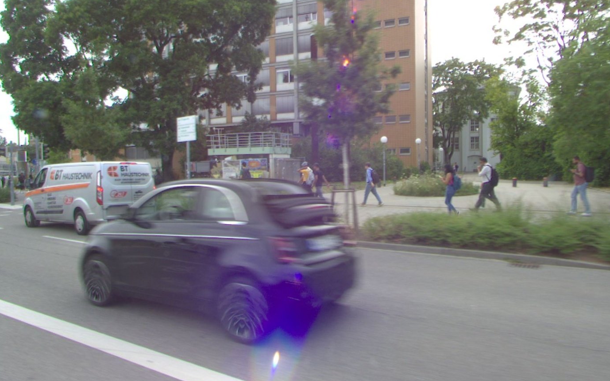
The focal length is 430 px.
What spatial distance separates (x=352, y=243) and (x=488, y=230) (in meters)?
5.25

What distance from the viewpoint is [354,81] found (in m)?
10.2

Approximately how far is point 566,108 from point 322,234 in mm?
15413

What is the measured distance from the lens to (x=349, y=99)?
1047cm

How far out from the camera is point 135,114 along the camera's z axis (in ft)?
98.8

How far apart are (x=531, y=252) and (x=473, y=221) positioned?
47.2 inches

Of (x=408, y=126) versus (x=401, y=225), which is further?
(x=408, y=126)

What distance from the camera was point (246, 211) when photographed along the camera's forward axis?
451 centimetres

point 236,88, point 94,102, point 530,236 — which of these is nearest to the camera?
point 530,236

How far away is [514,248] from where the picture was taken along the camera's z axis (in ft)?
27.8

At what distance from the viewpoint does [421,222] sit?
958cm

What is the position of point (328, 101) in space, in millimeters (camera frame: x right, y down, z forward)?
(557, -2051, 10288)

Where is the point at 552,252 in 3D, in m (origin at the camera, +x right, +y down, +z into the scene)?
(4.55, 1.10, 7.96)

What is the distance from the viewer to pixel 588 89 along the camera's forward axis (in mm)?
14612

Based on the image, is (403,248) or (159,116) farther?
(159,116)

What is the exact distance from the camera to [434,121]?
235 feet

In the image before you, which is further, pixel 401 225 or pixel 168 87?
pixel 168 87

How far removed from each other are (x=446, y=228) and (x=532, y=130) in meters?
39.4

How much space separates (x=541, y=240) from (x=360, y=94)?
4874mm

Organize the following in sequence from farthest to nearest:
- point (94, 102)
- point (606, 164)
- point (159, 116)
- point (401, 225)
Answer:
point (159, 116)
point (606, 164)
point (94, 102)
point (401, 225)

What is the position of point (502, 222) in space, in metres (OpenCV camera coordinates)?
(4.01, 0.62, 8.78)

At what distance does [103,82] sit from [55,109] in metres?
3.87

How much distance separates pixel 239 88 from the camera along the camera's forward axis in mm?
34996
